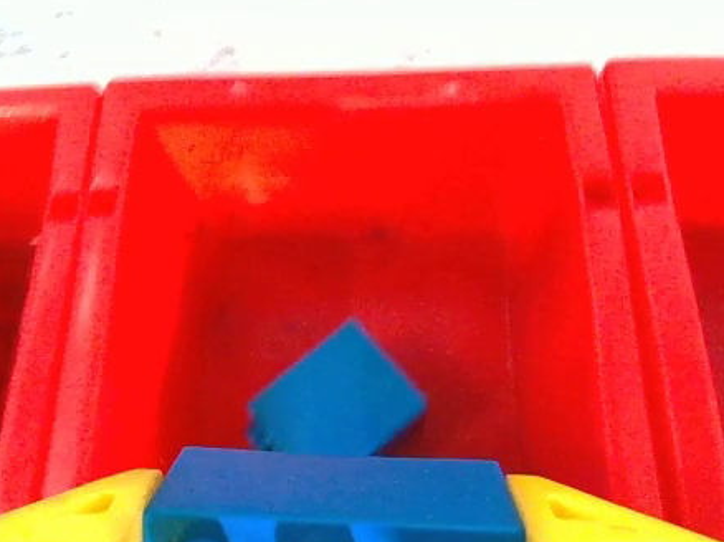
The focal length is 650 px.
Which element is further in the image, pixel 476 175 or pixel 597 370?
pixel 476 175

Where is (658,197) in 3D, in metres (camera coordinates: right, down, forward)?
(0.063, -0.016, 0.142)

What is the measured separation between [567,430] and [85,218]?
12.2cm

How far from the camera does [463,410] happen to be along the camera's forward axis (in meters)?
0.20

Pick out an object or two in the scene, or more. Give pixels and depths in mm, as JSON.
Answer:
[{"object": "blue brick", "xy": [336, 521], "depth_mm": 75}]

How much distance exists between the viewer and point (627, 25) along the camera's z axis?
0.830ft

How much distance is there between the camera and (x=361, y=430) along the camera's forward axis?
17.1 centimetres

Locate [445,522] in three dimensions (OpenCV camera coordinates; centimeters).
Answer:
(1.0, 2.9, 7.6)

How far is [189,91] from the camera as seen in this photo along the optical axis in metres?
0.16

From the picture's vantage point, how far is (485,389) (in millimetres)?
206

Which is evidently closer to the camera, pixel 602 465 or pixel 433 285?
pixel 602 465

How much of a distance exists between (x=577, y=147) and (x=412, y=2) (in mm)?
141

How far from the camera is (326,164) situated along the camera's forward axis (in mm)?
178

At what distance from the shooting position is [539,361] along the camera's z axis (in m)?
0.18

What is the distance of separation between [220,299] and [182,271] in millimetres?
30

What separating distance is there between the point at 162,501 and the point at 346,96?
0.11 meters

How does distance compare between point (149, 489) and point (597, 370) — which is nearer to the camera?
point (149, 489)

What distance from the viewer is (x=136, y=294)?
0.498 feet
